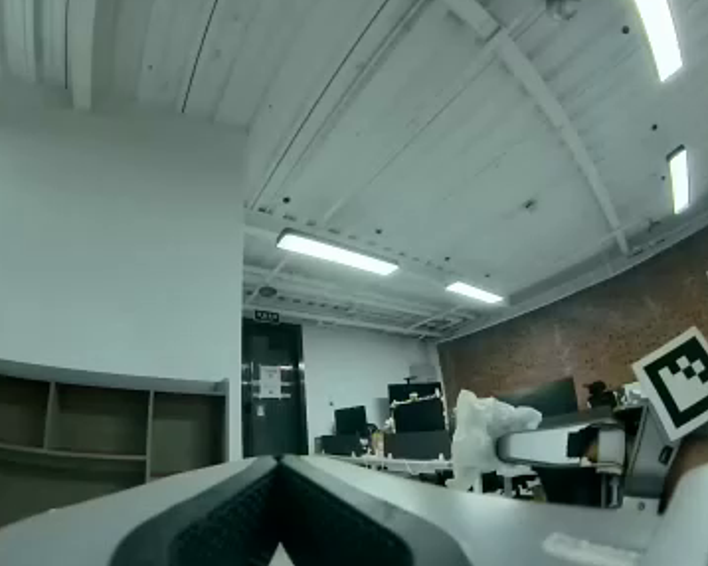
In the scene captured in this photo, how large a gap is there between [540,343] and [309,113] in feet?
15.079

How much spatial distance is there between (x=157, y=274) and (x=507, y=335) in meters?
5.169

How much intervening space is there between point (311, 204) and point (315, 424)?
2857 millimetres

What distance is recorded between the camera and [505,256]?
373.7 centimetres

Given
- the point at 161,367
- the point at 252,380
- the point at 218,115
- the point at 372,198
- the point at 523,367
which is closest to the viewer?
the point at 161,367

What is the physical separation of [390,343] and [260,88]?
434.0 centimetres

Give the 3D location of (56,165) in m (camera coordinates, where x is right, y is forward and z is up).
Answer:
(-1.283, 0.892, 0.605)

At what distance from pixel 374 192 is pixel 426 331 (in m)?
3.418

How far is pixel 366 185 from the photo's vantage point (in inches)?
94.84

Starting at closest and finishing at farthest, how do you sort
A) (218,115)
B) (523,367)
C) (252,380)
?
(218,115) < (252,380) < (523,367)

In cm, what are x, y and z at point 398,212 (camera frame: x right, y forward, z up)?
(40.7, 277.0, 62.9)

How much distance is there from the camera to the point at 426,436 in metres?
2.580

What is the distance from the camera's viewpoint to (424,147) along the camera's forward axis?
86.31 inches

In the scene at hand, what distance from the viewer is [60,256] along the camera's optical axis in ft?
2.584

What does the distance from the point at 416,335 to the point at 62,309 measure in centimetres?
530.0

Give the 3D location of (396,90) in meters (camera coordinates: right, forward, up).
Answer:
(0.311, 1.770, 1.180)

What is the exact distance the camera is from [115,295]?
0.887 meters

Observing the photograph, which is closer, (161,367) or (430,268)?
(161,367)

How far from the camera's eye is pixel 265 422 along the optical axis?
11.165 feet

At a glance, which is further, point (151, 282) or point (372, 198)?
point (372, 198)

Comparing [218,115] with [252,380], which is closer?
[218,115]

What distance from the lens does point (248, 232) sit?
2.386 m

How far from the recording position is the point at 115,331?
83.7 cm
